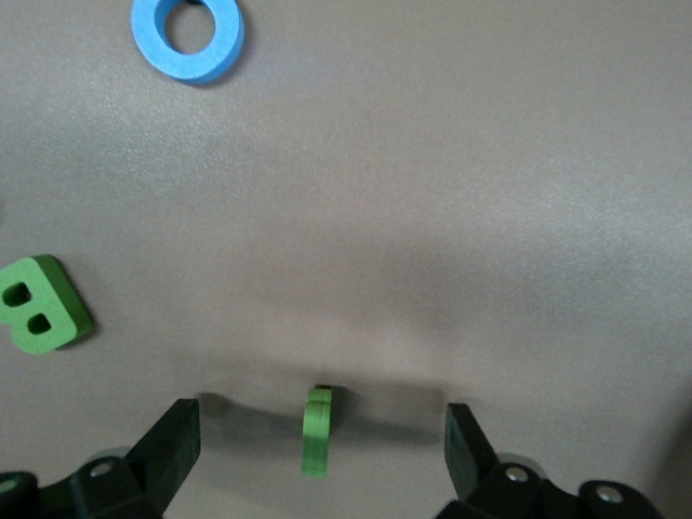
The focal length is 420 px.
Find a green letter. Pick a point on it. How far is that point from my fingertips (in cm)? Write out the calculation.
Where the fingertips would meet: at (323, 422), depth ≈ 16.4 cm
Green letter: at (318, 433), depth ≈ 13.0 cm
Ahead = object depth - fingertip depth = 13.0 - 16.4 = -3.4 cm
Right of the fingertips ≈ 0.1 cm
Down from the fingertips ≈ -1.0 cm
Total distance = √(ahead² + right² + down²) = √((-3.4)² + 0.1² + (-1.0)²) = 3.5 cm
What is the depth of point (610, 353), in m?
0.147
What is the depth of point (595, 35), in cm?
13.2
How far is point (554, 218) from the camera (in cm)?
14.0
